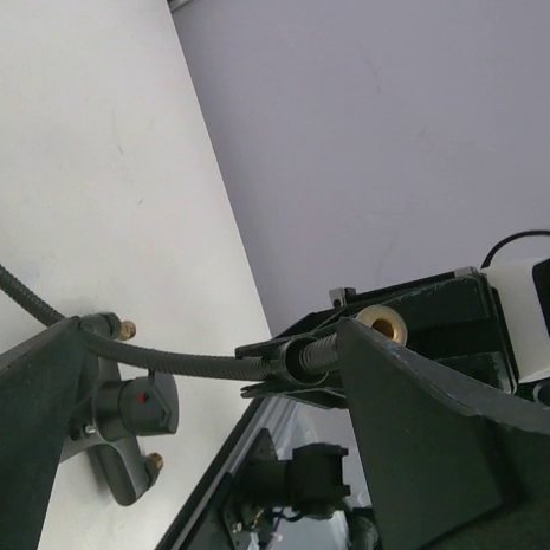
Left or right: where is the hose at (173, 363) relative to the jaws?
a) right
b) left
b
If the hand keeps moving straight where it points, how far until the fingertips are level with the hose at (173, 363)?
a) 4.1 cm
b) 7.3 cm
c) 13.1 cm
a
